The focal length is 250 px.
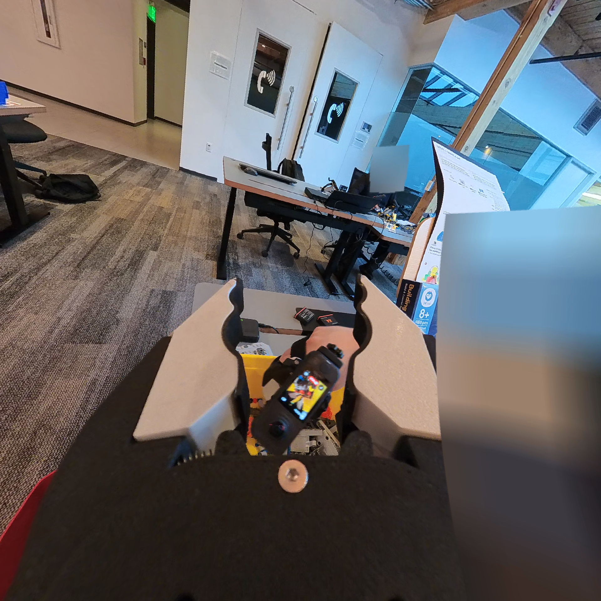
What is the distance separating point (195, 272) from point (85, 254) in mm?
689

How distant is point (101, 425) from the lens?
63mm

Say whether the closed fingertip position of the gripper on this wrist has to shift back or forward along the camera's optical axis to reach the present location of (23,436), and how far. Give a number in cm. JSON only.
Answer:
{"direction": "forward", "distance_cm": 70.2}

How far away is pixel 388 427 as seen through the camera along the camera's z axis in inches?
2.50

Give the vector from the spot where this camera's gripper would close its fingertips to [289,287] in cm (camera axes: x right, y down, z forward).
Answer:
(-9.8, -10.0, 207.4)

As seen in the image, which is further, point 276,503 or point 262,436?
point 262,436

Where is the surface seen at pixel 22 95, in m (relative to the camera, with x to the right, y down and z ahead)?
(-4.880, -3.593, 4.429)

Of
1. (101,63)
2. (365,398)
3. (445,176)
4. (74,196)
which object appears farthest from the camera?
(101,63)

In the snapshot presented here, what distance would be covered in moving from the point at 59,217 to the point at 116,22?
499.0 centimetres

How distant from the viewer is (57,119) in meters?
4.00

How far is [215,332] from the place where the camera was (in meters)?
0.09

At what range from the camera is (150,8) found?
4.74m

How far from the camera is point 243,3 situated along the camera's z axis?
307.7cm

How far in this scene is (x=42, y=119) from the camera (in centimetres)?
377.5

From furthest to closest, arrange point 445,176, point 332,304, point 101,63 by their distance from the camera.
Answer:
point 101,63 → point 332,304 → point 445,176

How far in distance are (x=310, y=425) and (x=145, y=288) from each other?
5.249 feet

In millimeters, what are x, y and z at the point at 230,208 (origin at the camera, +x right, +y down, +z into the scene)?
(-527, -689, 1892)

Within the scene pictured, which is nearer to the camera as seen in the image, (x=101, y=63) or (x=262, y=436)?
(x=262, y=436)

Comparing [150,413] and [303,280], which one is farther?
[303,280]

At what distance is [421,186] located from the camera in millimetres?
4438

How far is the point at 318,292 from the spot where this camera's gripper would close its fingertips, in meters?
2.18

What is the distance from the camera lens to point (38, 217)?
1818mm

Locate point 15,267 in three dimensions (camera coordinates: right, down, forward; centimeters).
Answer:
(-160.6, -18.8, 142.1)

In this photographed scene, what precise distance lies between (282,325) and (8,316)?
4.667 feet

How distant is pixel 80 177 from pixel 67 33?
4.49 meters

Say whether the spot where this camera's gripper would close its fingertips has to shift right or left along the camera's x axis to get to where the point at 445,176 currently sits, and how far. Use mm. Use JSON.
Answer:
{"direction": "right", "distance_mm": 356}

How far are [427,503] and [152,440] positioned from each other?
6.1 centimetres
